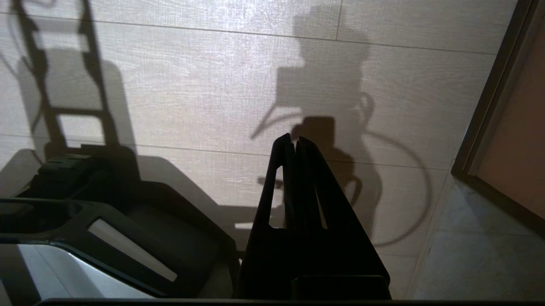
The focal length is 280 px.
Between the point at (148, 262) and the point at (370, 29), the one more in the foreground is the point at (148, 262).
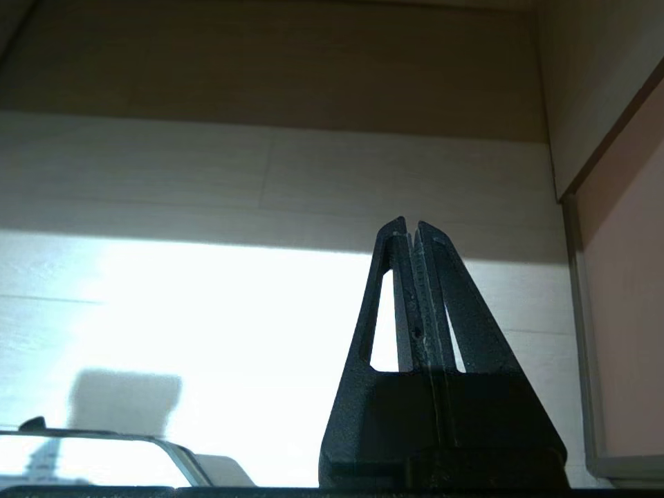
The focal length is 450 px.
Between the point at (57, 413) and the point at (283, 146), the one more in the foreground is the point at (57, 413).
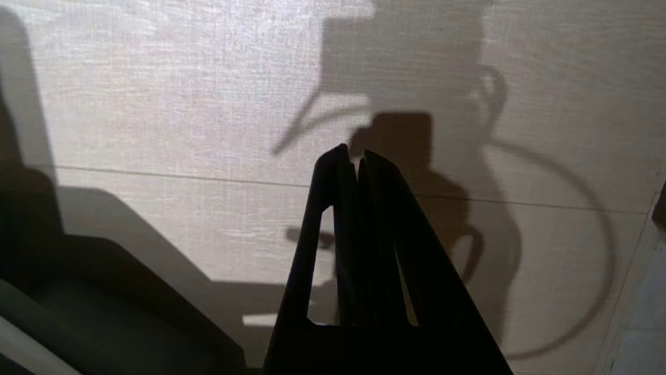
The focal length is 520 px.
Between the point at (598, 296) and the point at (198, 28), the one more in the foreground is the point at (198, 28).
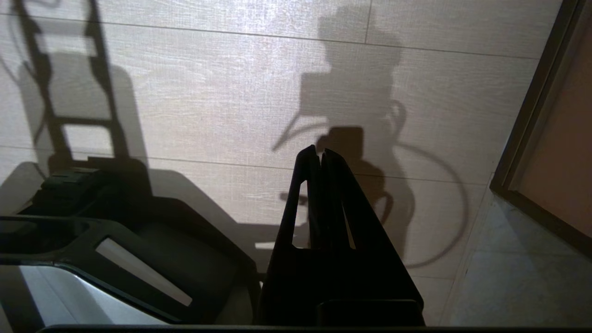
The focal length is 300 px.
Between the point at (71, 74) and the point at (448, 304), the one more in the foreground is the point at (71, 74).
